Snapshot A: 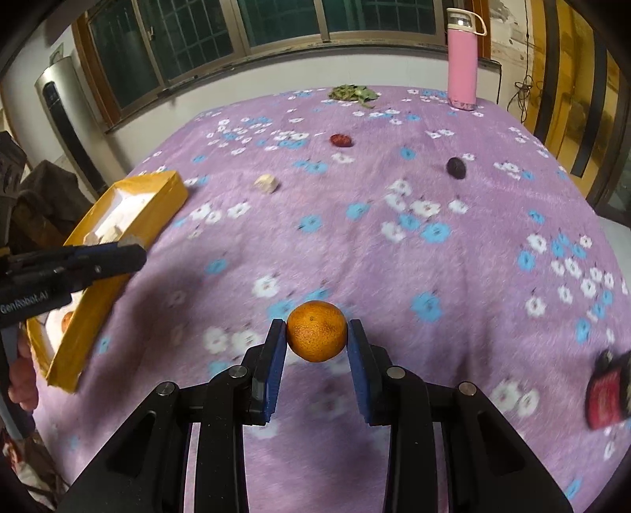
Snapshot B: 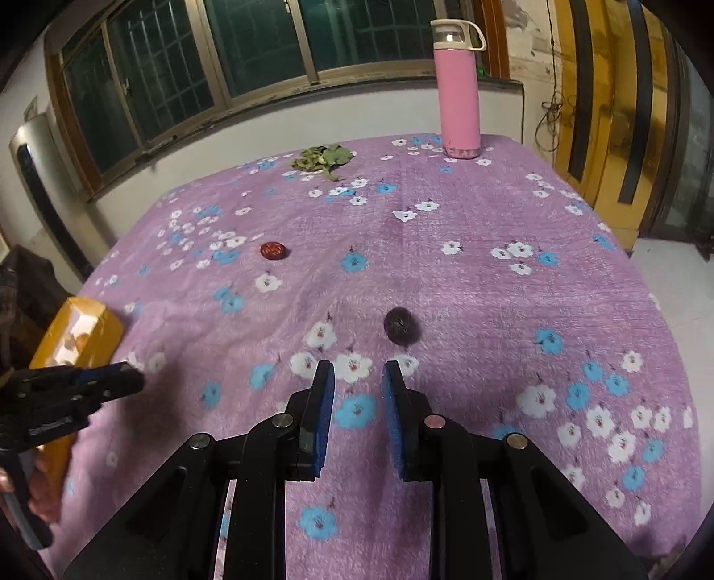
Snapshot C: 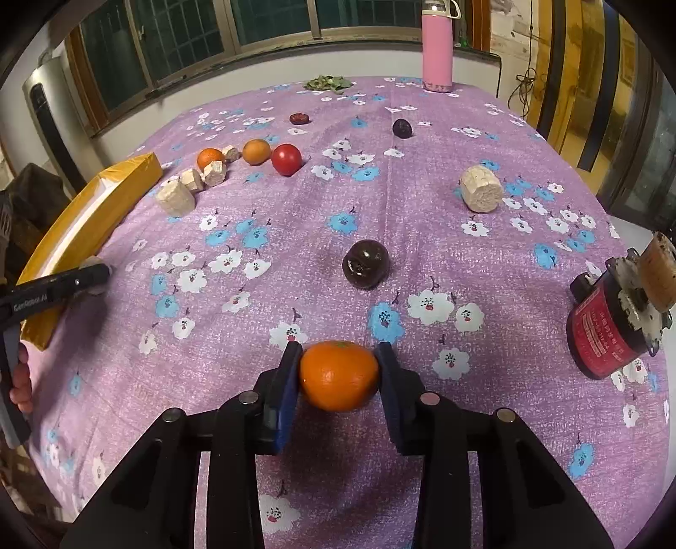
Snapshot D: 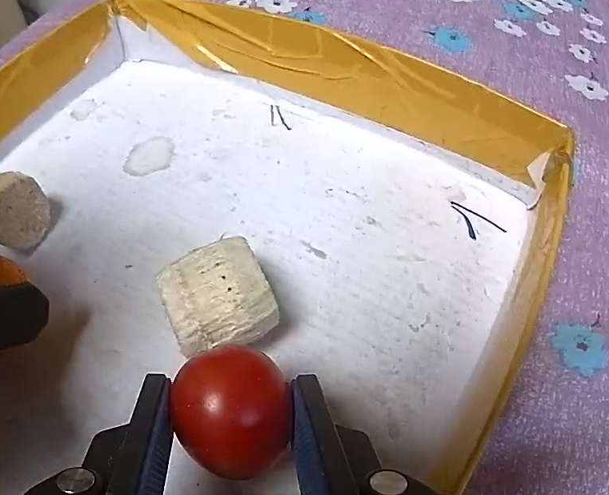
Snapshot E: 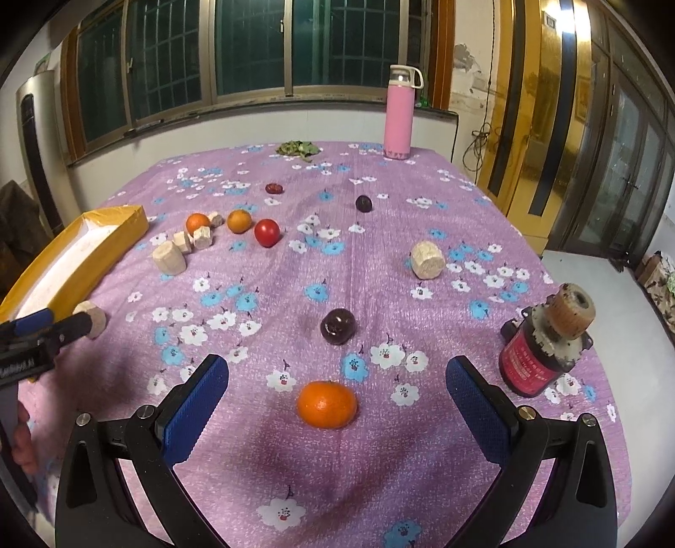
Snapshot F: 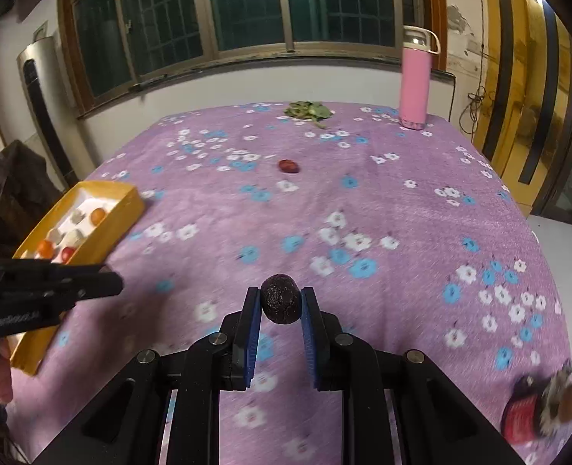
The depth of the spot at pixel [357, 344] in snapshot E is 19.2 centimeters.
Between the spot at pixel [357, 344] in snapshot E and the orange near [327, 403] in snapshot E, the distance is 6.9 centimeters.
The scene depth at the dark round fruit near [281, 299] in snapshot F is 10.8 centimeters.
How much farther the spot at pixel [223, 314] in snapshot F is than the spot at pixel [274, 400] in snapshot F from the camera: 5.0 centimeters.
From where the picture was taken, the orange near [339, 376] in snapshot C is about 9.3 centimeters away.
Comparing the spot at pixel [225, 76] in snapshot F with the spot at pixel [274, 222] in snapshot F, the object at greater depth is the spot at pixel [225, 76] in snapshot F.
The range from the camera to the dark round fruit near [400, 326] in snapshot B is 17.9 centimeters.
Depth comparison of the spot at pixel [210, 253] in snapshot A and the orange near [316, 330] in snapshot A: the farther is the spot at pixel [210, 253] in snapshot A.
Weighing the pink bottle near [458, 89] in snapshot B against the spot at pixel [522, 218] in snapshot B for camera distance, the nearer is the spot at pixel [522, 218] in snapshot B.
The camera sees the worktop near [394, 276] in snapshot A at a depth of 16.6 centimeters.
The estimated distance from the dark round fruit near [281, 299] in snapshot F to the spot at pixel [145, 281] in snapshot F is 17.4 centimeters.
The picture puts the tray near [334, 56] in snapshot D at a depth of 18.7 centimeters.
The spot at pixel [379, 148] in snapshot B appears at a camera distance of 44.5 centimeters.
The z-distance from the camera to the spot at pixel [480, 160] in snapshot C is 22.3 centimeters.
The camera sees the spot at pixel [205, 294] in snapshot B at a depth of 25.4 centimeters.
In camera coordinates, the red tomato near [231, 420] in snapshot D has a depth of 10.0 centimeters.
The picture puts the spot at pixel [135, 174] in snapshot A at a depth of 40.9 centimeters.
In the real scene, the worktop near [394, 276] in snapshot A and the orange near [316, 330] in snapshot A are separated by 8.5 centimeters, point to point.
